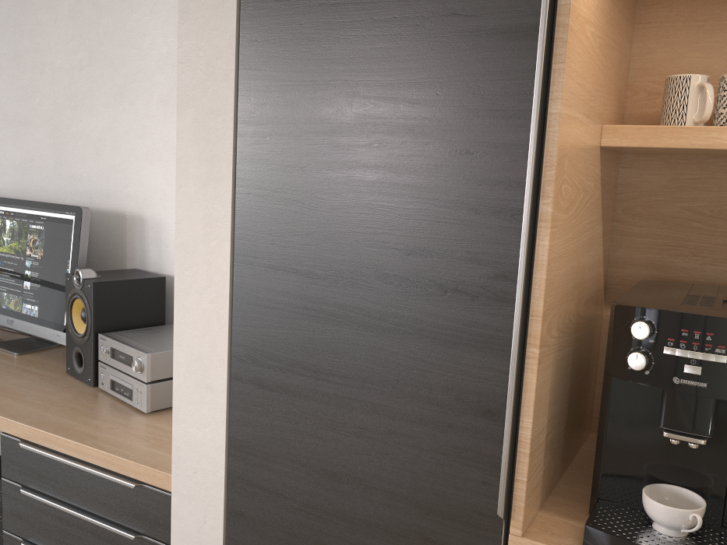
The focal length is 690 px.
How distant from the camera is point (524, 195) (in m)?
1.09

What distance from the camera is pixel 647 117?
1541 mm

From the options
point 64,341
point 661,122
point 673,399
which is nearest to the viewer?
point 673,399

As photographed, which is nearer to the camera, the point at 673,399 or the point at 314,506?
the point at 673,399

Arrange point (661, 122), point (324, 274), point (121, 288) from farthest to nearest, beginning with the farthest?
1. point (121, 288)
2. point (661, 122)
3. point (324, 274)

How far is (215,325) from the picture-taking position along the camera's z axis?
1426 mm

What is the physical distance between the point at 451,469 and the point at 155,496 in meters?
0.75

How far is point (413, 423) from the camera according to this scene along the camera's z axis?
1.23 meters

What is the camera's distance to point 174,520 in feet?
5.06

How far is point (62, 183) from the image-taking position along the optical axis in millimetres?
2501

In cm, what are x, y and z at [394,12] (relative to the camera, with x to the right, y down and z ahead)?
(5, -44, 117)

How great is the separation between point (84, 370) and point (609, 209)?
1.59m

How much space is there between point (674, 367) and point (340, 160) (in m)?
0.66

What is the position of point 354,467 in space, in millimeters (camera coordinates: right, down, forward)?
(-16, 367, 1299)

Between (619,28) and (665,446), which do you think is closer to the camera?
(665,446)

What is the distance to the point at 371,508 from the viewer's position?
1289mm

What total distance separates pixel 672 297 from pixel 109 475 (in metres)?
1.29

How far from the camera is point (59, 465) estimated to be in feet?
5.66

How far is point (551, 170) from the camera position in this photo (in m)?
1.07

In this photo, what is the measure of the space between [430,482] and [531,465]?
183mm

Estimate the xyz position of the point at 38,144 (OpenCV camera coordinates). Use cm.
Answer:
(-120, -47, 254)

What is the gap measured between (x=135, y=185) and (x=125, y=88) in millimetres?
324

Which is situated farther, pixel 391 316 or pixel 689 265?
pixel 689 265
